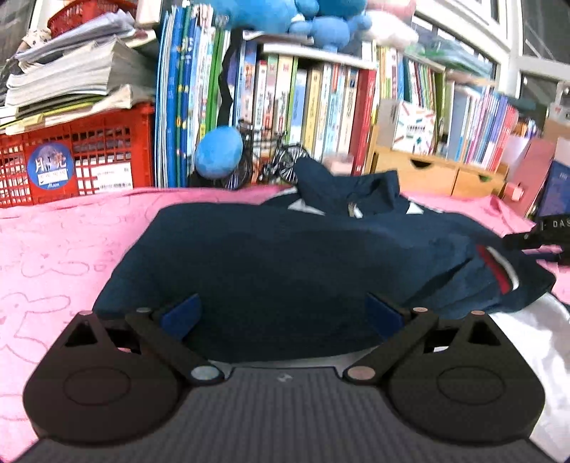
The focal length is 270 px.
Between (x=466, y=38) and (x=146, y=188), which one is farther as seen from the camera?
(x=466, y=38)

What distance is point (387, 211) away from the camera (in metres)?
0.34

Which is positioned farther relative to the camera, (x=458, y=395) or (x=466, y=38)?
(x=466, y=38)

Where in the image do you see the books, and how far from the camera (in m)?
[321,107], 0.419 m

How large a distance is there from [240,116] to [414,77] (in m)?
0.38

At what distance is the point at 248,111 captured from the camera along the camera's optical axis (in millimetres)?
382

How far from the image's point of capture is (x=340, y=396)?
5.0 cm

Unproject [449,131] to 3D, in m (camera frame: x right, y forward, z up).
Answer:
(0.384, 0.503, 0.231)

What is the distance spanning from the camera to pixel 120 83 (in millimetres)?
237

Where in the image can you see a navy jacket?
[285, 256]

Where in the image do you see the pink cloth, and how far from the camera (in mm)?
(64, 249), 209 mm

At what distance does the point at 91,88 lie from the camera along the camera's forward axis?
0.21 meters

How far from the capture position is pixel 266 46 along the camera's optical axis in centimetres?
33.2

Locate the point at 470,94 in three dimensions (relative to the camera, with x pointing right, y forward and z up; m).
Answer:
(0.423, 0.438, 0.310)

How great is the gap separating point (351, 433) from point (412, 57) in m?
0.62

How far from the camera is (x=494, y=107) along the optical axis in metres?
0.48

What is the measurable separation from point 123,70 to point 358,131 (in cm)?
37.7

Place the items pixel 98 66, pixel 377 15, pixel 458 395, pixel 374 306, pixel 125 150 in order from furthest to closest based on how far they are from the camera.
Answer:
1. pixel 377 15
2. pixel 125 150
3. pixel 98 66
4. pixel 374 306
5. pixel 458 395

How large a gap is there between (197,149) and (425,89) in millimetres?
491

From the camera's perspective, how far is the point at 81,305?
0.508 ft
